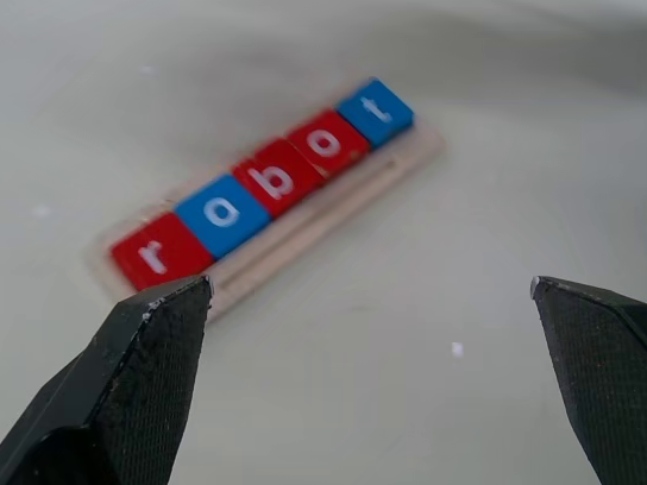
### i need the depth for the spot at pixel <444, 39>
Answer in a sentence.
In camera coordinates, the spot at pixel <444, 39> has a depth of 10.9 in.

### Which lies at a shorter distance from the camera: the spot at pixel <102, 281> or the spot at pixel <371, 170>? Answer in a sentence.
Between the spot at pixel <102, 281> and the spot at pixel <371, 170>, the one that comes first in depth is the spot at pixel <102, 281>.

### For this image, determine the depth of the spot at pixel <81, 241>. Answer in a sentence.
Judging by eye, the spot at pixel <81, 241> is 7.6 in from the camera.

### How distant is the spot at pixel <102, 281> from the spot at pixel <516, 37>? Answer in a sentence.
From the spot at pixel <516, 37> to the spot at pixel <102, 281> it is 10.6 in.

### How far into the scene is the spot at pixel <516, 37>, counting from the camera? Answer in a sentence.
From where the picture was taken, the spot at pixel <516, 37> is about 11.3 in away.

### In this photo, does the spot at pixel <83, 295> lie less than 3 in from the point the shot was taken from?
no

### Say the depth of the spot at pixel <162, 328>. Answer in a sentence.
In camera coordinates, the spot at pixel <162, 328> has a depth of 2.9 in.

